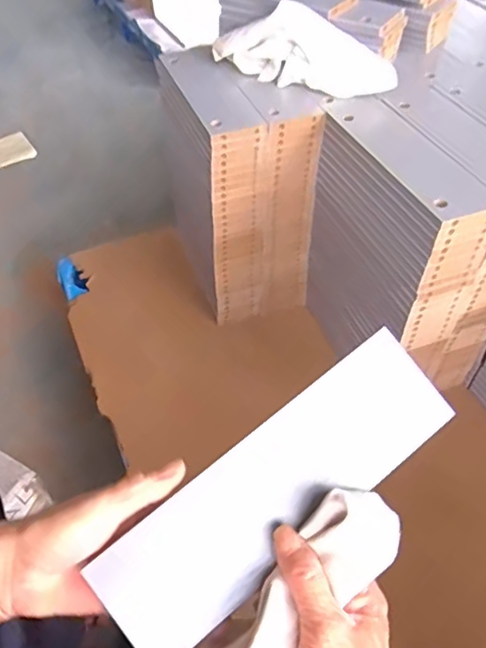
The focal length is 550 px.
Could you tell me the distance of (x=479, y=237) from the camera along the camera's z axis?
2.085ft

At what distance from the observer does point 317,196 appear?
86.7 centimetres

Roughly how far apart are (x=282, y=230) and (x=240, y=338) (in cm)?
20.6

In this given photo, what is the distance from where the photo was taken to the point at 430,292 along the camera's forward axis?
671 mm

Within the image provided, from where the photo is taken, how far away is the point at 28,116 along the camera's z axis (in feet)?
5.906

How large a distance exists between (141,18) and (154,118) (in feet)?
2.910

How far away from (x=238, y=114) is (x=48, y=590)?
735 millimetres

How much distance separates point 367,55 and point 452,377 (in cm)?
47.9

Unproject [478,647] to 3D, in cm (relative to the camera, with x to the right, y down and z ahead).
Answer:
(28.2, 38.7, 65.5)

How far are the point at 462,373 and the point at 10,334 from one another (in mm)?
935

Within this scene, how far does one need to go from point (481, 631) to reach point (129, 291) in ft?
2.523

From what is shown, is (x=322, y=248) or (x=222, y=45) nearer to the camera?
(x=222, y=45)

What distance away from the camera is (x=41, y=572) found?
1.113ft

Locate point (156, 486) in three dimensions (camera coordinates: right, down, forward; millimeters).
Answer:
(-56, 105, 351)

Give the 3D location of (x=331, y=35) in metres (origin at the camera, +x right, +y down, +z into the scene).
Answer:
(0.116, -0.379, 0.753)

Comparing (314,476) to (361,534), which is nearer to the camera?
(361,534)

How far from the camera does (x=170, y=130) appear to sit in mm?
1177

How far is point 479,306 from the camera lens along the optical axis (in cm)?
73.7

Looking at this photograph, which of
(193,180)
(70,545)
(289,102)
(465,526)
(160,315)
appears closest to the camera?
(70,545)

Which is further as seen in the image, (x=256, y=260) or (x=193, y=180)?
(x=193, y=180)

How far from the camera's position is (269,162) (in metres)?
0.783

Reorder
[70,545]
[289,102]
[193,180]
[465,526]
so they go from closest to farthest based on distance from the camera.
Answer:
[70,545]
[465,526]
[289,102]
[193,180]

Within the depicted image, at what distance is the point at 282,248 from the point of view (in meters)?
0.908
